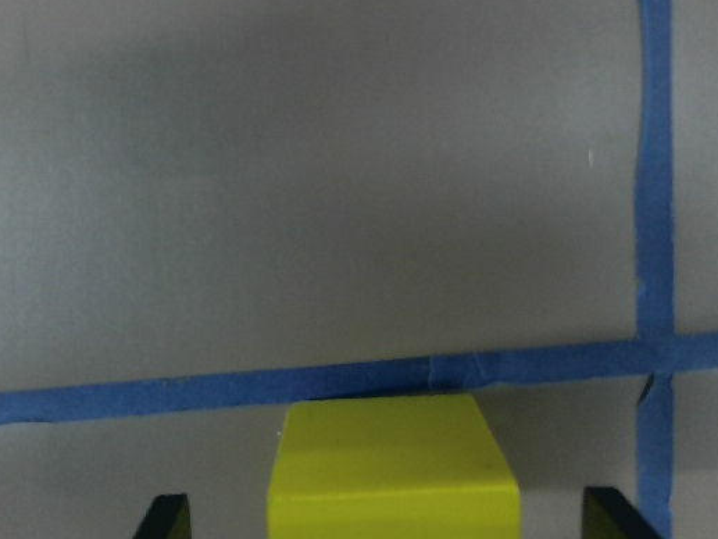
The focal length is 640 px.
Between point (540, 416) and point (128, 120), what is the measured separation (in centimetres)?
13.4

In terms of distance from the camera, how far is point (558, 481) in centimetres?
18.0

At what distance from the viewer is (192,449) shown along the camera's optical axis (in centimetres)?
17.5

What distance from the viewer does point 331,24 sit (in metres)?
0.160

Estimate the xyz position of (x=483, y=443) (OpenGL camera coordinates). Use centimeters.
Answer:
(2.7, -3.8, -14.2)

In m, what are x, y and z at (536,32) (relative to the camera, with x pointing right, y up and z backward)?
(0.044, 0.059, -0.162)

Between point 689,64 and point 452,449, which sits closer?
point 452,449

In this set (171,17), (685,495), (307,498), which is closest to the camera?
(307,498)

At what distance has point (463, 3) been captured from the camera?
0.160m

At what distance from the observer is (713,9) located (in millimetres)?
162

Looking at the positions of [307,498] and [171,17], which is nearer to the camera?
[307,498]

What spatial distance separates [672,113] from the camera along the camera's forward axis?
0.544ft

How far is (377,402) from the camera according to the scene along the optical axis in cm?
16.9

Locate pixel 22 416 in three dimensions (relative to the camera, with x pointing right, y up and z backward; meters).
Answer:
(-0.091, -0.040, -0.171)

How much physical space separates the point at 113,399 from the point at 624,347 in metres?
0.138

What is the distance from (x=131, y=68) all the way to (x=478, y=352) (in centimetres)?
11.6

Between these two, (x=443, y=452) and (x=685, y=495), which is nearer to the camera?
(x=443, y=452)

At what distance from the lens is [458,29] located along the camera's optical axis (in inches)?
6.34

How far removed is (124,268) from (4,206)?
0.113ft

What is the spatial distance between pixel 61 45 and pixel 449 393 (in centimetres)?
13.4

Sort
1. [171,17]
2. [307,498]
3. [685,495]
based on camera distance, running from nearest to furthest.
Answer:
[307,498] < [171,17] < [685,495]

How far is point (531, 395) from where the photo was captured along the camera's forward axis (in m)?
0.176

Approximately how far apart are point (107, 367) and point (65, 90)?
0.238 feet
